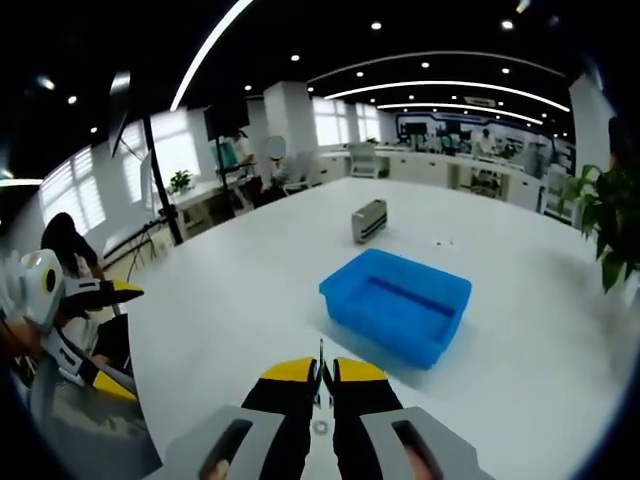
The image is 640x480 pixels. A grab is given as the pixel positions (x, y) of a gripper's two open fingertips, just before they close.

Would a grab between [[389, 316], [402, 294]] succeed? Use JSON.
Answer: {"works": false, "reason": "misses"}

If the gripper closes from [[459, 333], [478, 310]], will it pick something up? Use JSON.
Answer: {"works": false, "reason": "finger_hits_object"}

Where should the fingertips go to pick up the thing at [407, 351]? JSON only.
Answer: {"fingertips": [[439, 317], [472, 327]]}

